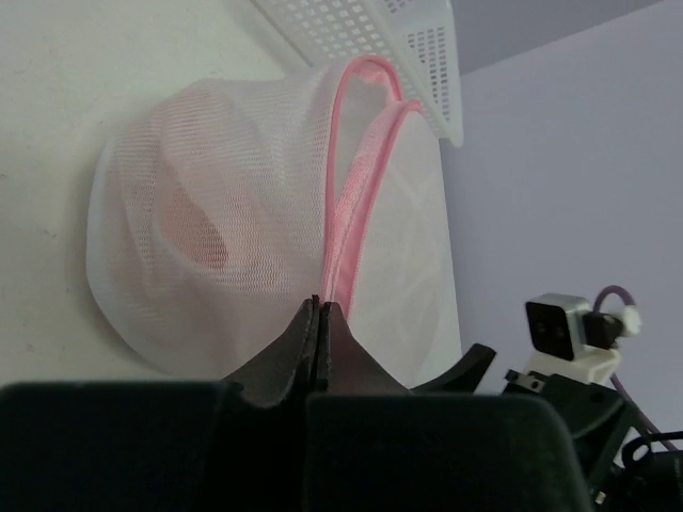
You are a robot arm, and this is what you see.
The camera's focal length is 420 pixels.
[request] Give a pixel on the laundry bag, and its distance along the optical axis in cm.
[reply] column 212, row 245, 17.1 cm
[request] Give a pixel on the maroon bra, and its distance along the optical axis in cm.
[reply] not in view
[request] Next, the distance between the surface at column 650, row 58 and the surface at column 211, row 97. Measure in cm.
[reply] 80.3 cm
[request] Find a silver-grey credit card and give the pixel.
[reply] not in frame
